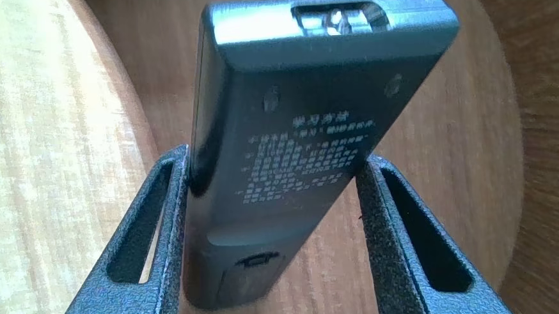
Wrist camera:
When point (32, 203) and the open drawer at pixel (445, 209) are compared by camera distance, the farther is the open drawer at pixel (445, 209).
Point (112, 85) and point (386, 182) differ in depth, and the closer of them is point (386, 182).
Between point (13, 281) and point (309, 307), the object deeper in the scene is point (309, 307).
